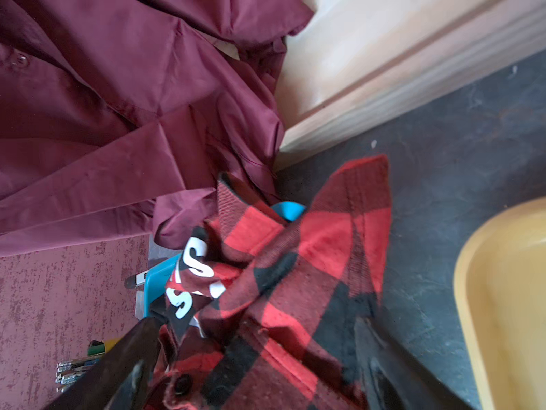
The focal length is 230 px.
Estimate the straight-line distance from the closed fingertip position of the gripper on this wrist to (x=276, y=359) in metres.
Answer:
0.065

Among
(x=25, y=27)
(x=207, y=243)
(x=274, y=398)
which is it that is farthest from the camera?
(x=25, y=27)

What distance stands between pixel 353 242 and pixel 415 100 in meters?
0.159

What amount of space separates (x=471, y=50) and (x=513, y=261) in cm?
14.0

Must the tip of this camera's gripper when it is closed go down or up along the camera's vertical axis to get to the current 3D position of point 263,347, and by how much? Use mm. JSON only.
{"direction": "down", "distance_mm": 39}

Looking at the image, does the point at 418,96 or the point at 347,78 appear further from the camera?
the point at 347,78

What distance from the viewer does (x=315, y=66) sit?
309mm

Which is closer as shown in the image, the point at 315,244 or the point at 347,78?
the point at 315,244

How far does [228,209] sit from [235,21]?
0.271 m

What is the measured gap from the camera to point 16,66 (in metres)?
0.205

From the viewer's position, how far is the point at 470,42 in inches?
6.50

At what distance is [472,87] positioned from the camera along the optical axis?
204 millimetres

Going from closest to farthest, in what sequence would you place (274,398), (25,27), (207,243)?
1. (274,398)
2. (207,243)
3. (25,27)

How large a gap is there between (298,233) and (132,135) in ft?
0.614

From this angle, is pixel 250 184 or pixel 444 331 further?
pixel 250 184

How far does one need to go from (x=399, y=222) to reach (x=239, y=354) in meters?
0.179

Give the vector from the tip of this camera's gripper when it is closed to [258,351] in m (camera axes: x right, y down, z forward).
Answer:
(-0.002, 0.041, 0.056)

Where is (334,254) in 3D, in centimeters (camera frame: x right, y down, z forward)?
(3.6, 2.7, 14.1)

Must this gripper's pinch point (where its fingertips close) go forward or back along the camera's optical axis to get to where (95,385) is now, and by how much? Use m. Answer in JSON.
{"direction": "back", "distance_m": 0.037}

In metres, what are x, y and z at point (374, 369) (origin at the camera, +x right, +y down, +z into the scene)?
(0.035, 0.053, 0.085)

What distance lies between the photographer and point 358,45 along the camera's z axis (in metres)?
0.270

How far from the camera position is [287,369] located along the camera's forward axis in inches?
5.51

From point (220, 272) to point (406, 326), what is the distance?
6.73 inches

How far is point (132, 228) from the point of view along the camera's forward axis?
260mm

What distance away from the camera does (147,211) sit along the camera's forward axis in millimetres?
269

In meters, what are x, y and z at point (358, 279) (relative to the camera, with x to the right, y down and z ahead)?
(0.047, 0.039, 0.134)

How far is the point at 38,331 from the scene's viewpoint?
520mm
